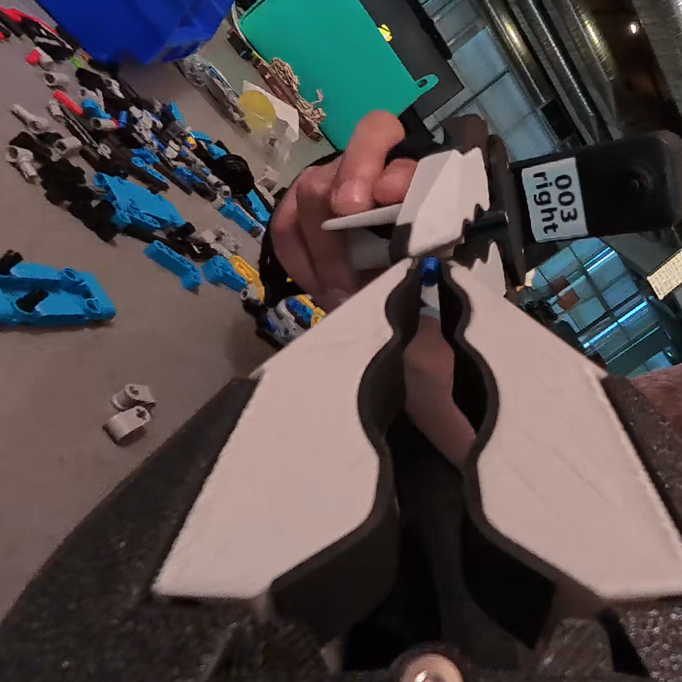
Give me the range from the camera to pixel (162, 256).

About 331 mm

Is pixel (491, 163) more remote from the camera than pixel (342, 130)?

No

I wonder if pixel (134, 114) is further away from the camera than pixel (96, 442).

Yes

